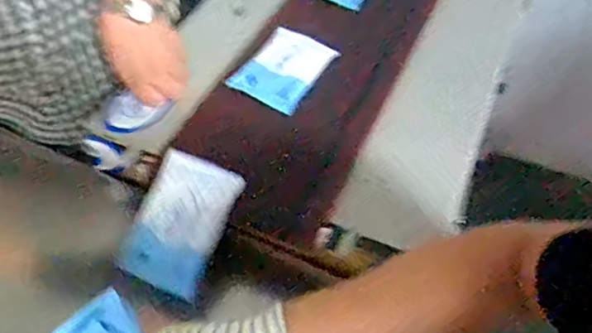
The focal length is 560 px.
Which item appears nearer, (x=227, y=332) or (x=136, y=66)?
(x=227, y=332)

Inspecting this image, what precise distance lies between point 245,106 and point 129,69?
146 mm

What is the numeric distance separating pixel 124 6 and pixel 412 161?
36.5cm

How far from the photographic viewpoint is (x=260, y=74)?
727 mm

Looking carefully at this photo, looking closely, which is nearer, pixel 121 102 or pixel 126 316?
pixel 126 316

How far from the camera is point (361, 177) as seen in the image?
0.669 metres

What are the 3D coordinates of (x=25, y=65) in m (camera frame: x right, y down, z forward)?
(-0.320, -0.120, 0.659)

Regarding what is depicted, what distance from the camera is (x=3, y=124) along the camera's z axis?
78.3cm

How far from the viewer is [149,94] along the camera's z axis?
0.684 metres

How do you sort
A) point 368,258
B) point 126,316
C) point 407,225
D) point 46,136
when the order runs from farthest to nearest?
point 46,136, point 407,225, point 368,258, point 126,316

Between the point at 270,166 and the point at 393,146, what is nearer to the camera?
the point at 393,146

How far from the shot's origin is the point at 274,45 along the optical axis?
0.759 metres

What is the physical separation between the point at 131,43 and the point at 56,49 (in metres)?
0.092

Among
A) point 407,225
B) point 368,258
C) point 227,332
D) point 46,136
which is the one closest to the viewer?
point 227,332

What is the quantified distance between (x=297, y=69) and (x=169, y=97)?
168 millimetres

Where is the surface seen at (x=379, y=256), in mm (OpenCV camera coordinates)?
(86, 92, 574)

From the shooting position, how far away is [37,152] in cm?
81.3

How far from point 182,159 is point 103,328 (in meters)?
0.229

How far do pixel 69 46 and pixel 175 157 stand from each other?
0.206m

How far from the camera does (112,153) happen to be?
70.0cm

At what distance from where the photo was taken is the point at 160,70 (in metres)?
0.674

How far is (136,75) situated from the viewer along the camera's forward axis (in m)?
0.674

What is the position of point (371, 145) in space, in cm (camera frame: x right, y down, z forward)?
(8.7, -2.4, 64.2)
